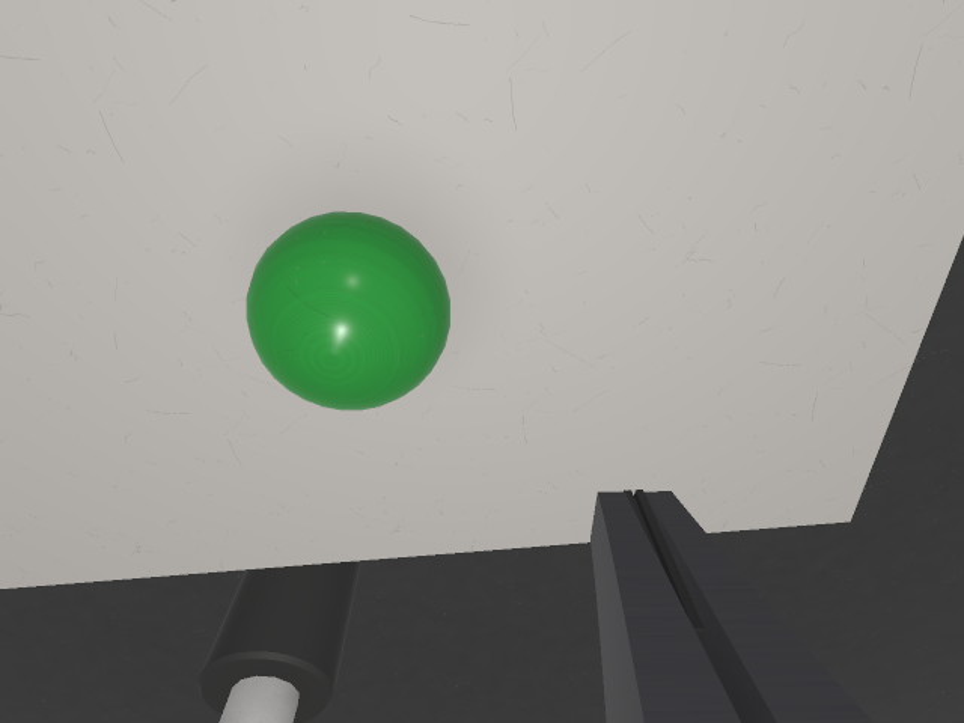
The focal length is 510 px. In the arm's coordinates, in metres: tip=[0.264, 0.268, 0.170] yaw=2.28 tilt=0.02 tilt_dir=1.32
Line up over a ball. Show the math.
Ball: pixel (348, 311)
Going straight down, the gripper lands at: (544, 297)
Error right in the image ≈ -0.073 m
Error up in the image ≈ 0.024 m, after correcting for the viewing angle (in raw pixels, the point is below the landing spot)
Image right, in the arm's axes = (cos(yaw), sin(yaw)) = (cos(2.28), sin(2.28)) = (-0.651, 0.759)
Image up, in the arm's axes = (-sin(yaw), cos(yaw)) = (-0.759, -0.651)
Move = error right · image right + error up · image up = -0.073 · (-0.651, 0.759) + 0.024 · (-0.759, -0.651) = (0.029, -0.071) m
Goal = tip + move = (0.264, 0.268) + (0.029, -0.071) = (0.293, 0.197) m
Length of the move = √(0.029² + (-0.071)²) = 0.077 m
Lined up already (within 0.02 m)? 0.077 ≥ 0.02, so no
